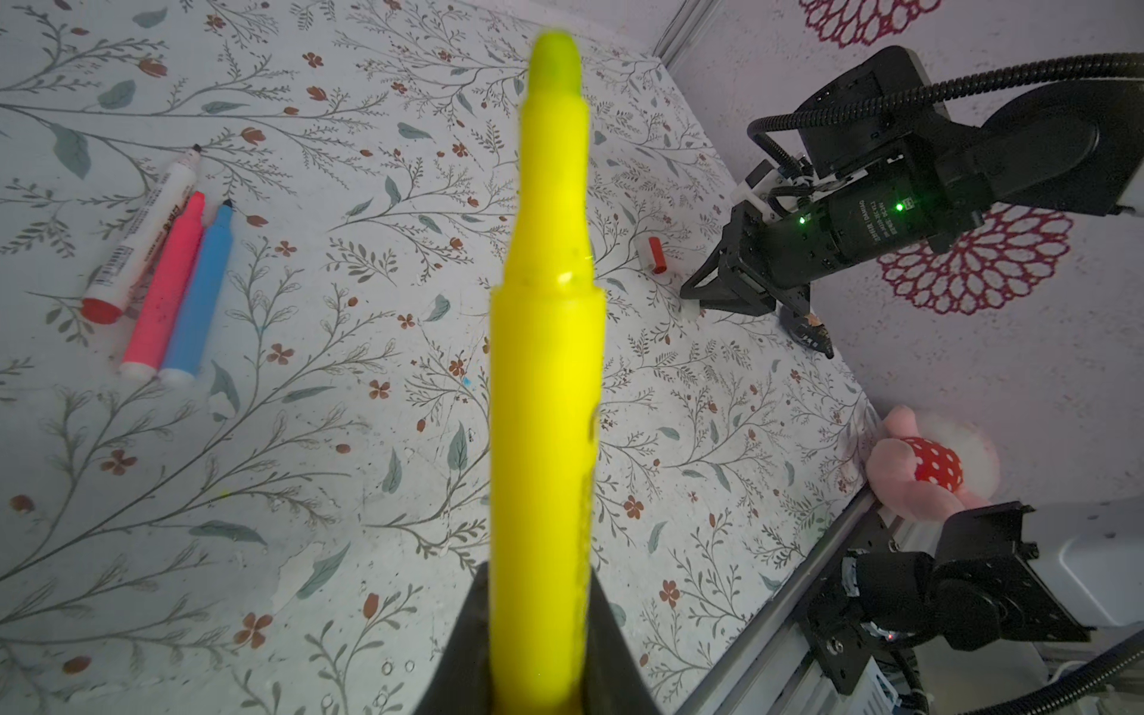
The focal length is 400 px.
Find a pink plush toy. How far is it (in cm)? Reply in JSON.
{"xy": [931, 468], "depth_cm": 45.4}
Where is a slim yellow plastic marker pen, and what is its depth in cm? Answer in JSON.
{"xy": [550, 306], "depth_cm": 4.9}
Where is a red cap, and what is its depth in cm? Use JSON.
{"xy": [97, 311], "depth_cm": 21.2}
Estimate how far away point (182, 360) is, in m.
0.219
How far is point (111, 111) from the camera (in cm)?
26.5
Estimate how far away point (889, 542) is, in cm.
44.7
